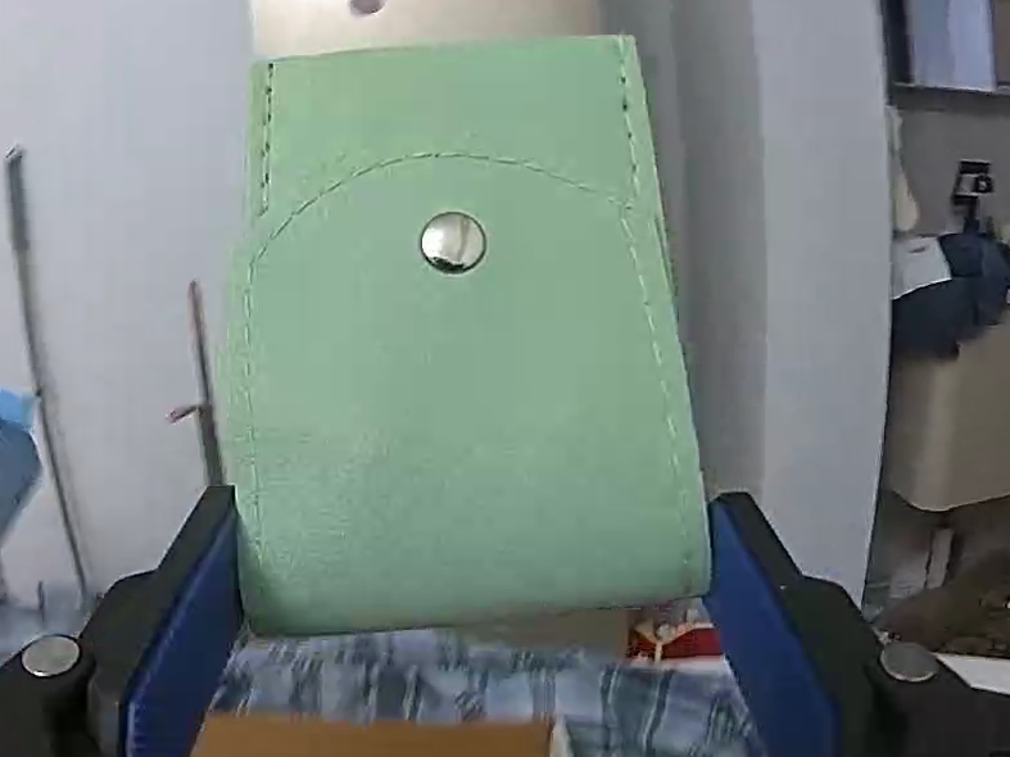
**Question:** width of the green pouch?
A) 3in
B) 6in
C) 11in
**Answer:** A

